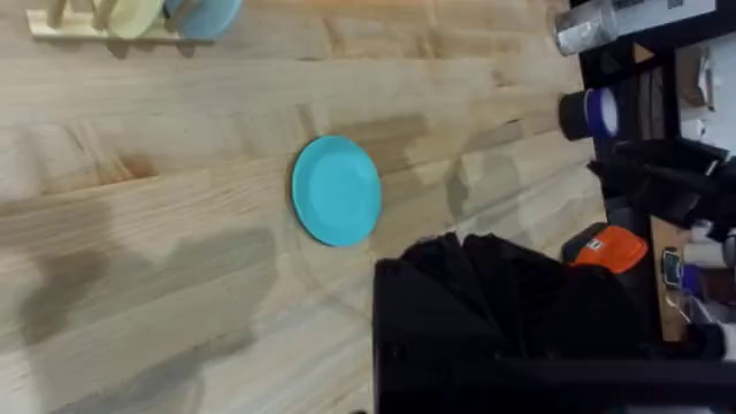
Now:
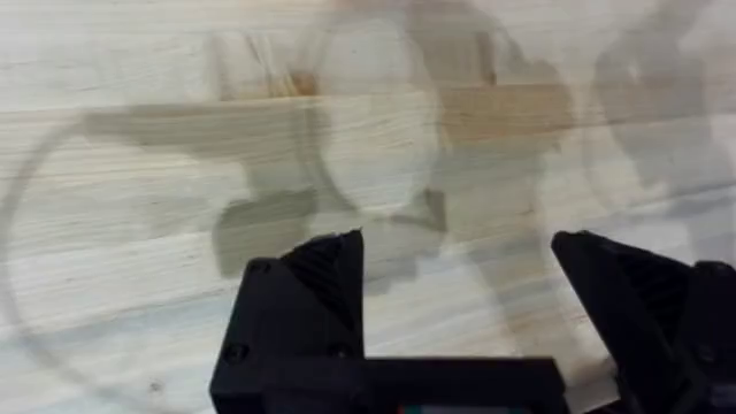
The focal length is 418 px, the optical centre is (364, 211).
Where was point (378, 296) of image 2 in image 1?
[249, 360]
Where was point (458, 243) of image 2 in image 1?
[316, 290]
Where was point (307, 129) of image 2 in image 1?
[148, 210]
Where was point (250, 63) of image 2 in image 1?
[73, 154]
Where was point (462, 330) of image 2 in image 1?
[335, 371]
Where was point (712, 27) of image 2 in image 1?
[471, 86]
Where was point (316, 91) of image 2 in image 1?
[153, 172]
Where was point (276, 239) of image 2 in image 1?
[129, 329]
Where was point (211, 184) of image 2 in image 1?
[41, 287]
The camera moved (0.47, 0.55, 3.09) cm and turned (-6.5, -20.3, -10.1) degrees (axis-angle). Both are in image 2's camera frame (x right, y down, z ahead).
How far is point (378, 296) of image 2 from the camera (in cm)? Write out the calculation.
In image 1: (249, 360)
Lens distortion: small
Without the rotation = (249, 360) rotated by (6.5, 20.3, 10.1) degrees = (382, 295)
Parallax in x = 382 - 378 = 4 px, too small to triangulate
Depth by eye: about 36.0 cm
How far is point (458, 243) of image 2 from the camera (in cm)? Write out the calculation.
In image 1: (316, 290)
Lens distortion: small
Without the rotation = (316, 290) rotated by (6.5, 20.3, 10.1) degrees = (456, 246)
Parallax in y = 246 - 243 = 3 px, too small to triangulate
Depth by eye: about 38.1 cm
